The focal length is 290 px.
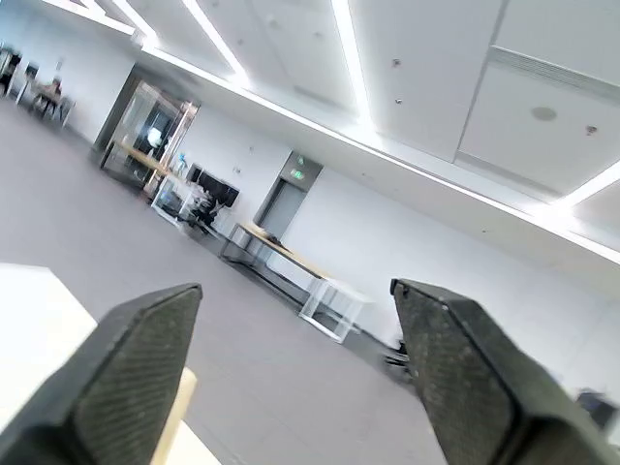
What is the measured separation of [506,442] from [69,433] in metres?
0.076

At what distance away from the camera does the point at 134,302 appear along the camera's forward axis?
73 millimetres

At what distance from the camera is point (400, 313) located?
96 millimetres

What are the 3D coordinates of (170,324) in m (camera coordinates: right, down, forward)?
(-0.036, 0.018, 0.079)

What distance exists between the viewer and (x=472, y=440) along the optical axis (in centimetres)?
6.2

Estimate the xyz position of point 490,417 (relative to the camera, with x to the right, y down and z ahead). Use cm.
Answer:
(3.6, 3.1, 5.7)

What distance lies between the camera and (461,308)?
69 millimetres

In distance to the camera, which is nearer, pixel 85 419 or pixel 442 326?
pixel 85 419

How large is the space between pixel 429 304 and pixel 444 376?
0.017 meters

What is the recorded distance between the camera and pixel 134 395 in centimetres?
6.5

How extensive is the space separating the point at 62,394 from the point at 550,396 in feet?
0.281

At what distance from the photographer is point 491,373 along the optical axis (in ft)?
0.188

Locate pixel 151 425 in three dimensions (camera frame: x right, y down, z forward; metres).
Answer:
(-0.037, 0.041, 0.071)

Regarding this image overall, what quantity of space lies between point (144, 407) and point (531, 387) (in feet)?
0.265

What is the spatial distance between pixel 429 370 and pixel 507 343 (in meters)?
0.021

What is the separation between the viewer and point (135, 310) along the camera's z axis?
6.9 centimetres

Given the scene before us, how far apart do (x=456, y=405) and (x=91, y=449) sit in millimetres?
74

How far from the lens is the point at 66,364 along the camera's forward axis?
0.186ft

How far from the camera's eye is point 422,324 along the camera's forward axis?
8.0 centimetres

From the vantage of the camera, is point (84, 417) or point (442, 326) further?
point (442, 326)
